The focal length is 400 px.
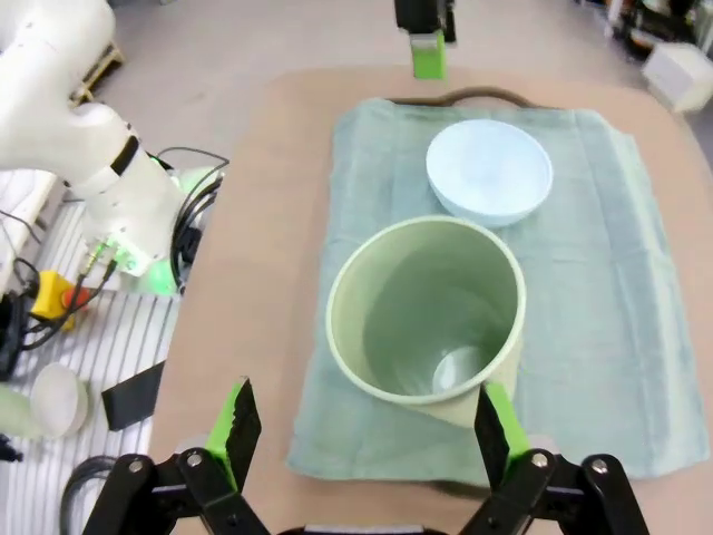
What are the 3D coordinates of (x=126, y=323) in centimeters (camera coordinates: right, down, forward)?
(-35.4, 7.0, 53.6)

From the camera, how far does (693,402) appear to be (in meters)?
0.257

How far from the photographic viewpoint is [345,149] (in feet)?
1.325

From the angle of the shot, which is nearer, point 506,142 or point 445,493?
point 445,493

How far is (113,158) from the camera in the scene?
0.416m

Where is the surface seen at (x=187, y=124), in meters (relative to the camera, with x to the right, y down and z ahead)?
(-0.900, -0.787, 1.857)

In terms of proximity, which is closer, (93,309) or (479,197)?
(479,197)

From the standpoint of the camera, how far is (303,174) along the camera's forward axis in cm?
42.2

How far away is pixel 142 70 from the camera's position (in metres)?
2.257

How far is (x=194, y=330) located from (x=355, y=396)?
17.2cm

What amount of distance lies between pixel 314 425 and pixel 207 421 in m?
0.105

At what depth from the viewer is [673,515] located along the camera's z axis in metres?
0.221

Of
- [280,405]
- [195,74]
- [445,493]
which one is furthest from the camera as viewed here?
[195,74]

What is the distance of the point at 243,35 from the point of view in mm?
2229

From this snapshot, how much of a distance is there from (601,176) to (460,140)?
0.159 meters

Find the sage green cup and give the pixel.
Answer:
[429, 318]

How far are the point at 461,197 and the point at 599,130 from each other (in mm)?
216

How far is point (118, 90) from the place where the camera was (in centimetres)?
219.5
